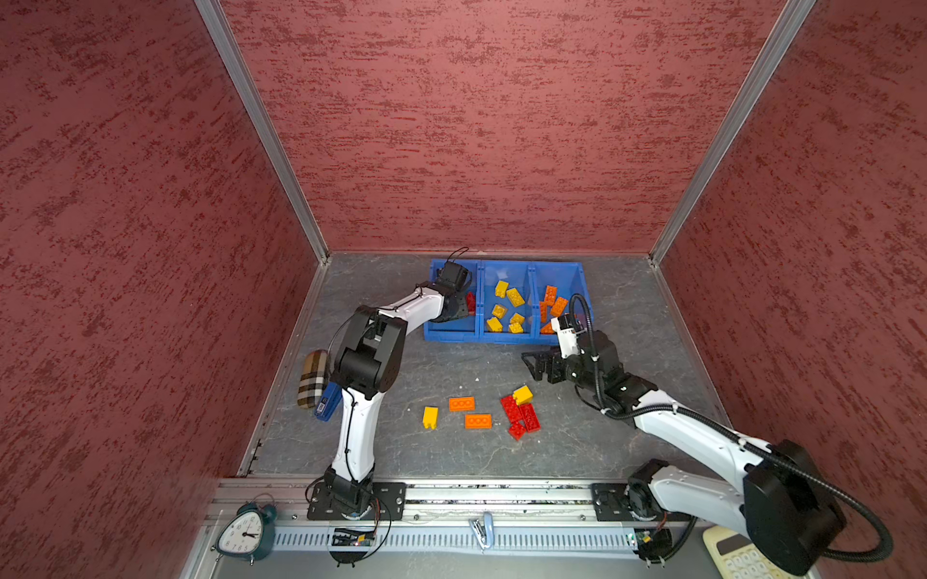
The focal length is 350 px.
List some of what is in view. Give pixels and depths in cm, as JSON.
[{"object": "yellow lego", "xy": [496, 326], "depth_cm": 100.6}, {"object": "yellow lego bottom left small", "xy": [430, 415], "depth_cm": 85.9}, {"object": "orange lego", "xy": [551, 291], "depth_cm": 112.0}, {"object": "red lego cluster", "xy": [522, 418], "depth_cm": 86.4}, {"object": "orange lego stack", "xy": [471, 421], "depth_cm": 86.8}, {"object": "yellow lego", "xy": [523, 395], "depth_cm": 89.2}]
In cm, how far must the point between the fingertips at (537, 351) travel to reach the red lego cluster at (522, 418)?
17.1
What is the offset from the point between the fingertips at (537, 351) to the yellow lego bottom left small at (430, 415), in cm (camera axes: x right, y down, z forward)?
-26.0, 15.9, 0.7
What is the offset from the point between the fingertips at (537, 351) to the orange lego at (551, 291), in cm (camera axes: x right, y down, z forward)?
9.4, -14.4, 26.7
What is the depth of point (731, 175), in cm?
91.8
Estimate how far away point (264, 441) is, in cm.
85.4
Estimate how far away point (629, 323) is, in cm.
106.3
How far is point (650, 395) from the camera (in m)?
0.59
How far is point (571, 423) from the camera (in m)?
0.87
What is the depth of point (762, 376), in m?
0.82
